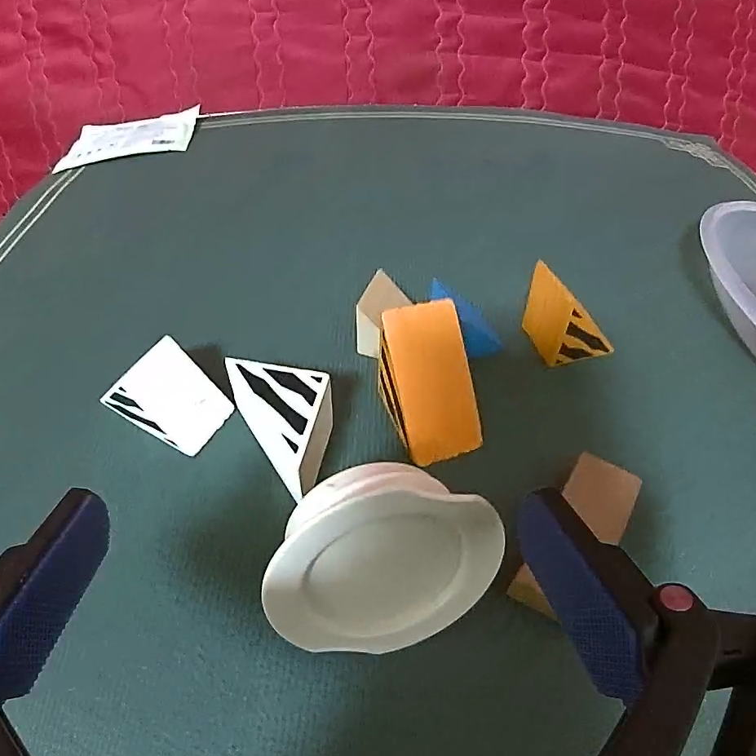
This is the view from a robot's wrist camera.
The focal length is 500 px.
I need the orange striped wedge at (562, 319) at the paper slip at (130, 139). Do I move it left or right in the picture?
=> Left
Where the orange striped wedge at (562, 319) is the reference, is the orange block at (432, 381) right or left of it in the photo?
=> Left
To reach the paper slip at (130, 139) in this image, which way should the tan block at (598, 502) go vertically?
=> Up
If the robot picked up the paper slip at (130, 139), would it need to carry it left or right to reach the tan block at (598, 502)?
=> Right
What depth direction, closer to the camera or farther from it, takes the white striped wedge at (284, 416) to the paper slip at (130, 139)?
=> Farther
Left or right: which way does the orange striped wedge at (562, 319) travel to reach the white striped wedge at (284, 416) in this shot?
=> Left
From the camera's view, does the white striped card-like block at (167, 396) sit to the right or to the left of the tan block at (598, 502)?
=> Left
